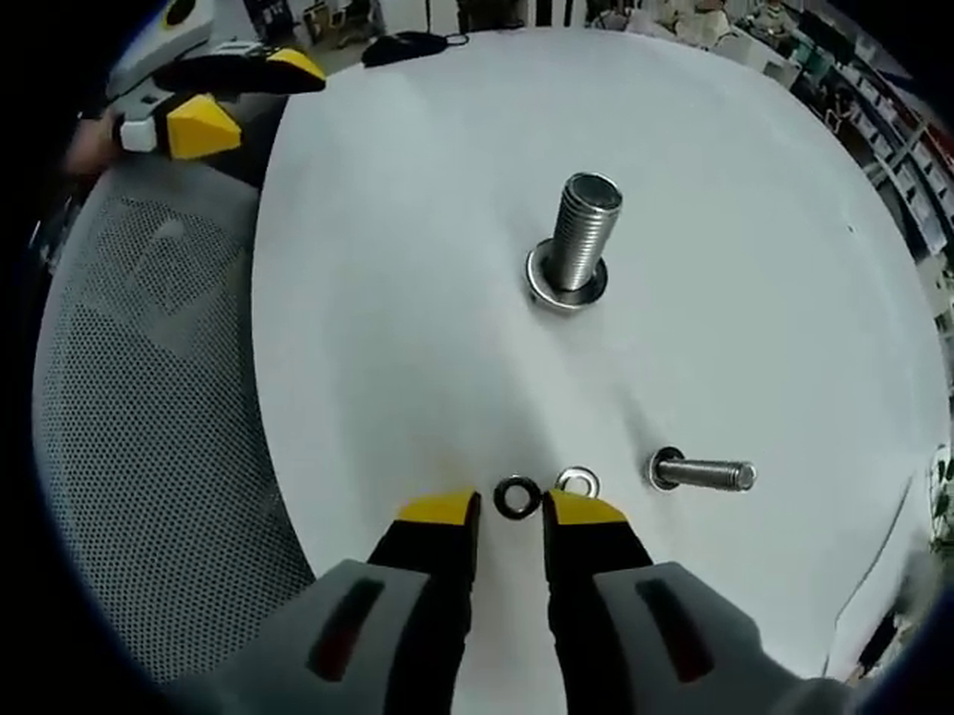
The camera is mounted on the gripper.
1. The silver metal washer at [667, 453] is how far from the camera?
Approximately 0.118 m.
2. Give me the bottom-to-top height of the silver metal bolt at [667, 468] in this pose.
Approximately 0.064 m.
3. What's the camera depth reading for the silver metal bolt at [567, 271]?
Approximately 0.120 m.
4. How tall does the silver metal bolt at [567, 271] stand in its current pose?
Approximately 0.067 m.
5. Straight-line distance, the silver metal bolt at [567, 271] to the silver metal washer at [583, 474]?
Approximately 0.086 m.
